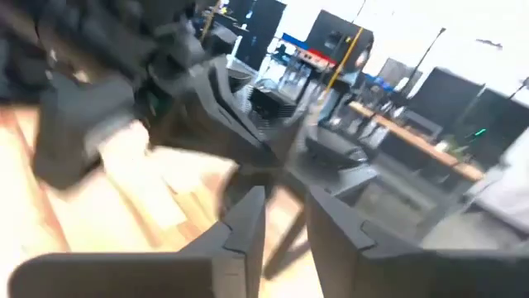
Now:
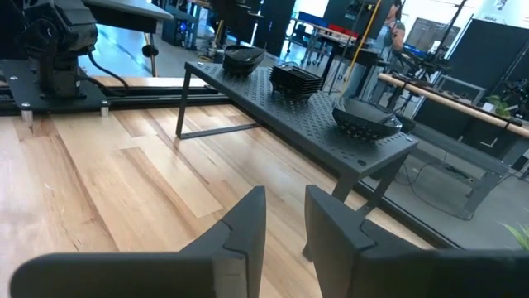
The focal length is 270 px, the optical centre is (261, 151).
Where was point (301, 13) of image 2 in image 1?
[284, 34]
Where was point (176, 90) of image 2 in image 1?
hidden
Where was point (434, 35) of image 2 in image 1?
[402, 73]
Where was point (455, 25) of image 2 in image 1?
[419, 69]
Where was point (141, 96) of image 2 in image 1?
hidden
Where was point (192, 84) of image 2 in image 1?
hidden
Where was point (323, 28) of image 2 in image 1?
[303, 51]
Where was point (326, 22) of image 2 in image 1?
[307, 46]
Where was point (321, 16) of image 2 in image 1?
[303, 40]
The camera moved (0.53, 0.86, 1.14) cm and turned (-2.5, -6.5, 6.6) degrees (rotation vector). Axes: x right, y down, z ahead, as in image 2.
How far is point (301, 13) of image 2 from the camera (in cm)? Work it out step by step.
In image 1: (284, 34)
Lens distortion: small
With the camera's turn undone = (284, 34) rotated by (2.5, 6.5, -6.6) degrees = (301, 14)
Disparity in y = 14 - 13 = 1 px, too small to triangulate
Depth ~ 332.6 cm
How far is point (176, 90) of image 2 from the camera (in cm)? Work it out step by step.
In image 1: hidden, so can't triangulate
Depth ~ 63.9 cm
